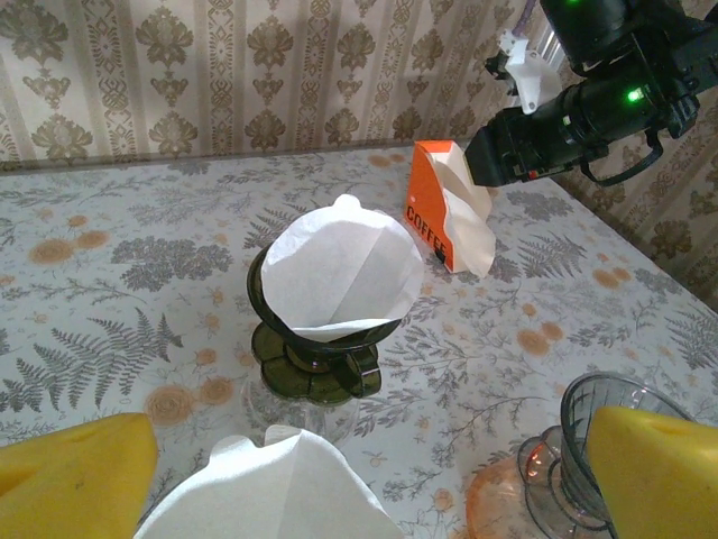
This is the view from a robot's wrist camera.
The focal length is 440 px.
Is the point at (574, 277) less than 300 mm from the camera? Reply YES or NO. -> NO
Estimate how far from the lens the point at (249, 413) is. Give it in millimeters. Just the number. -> 394
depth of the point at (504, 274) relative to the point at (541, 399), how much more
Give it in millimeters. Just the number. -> 141
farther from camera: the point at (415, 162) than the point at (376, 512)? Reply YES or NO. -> YES
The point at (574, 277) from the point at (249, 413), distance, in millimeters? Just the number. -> 501
